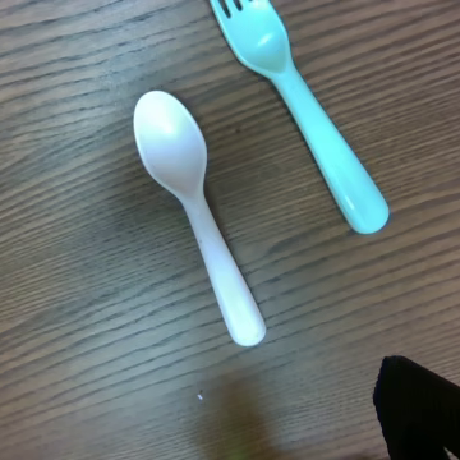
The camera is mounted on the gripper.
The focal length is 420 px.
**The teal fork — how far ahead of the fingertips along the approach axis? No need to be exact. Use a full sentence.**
For the fingertips to be even with the teal fork, the arm must advance 14 cm.

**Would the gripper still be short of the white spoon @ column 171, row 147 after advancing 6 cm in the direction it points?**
yes

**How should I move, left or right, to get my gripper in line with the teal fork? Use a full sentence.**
Horizontally, the teal fork is offset from the gripper to the right.

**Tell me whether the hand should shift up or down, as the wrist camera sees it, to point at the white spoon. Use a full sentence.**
To point right at the white spoon, the image-frame shift for the gripper is up.

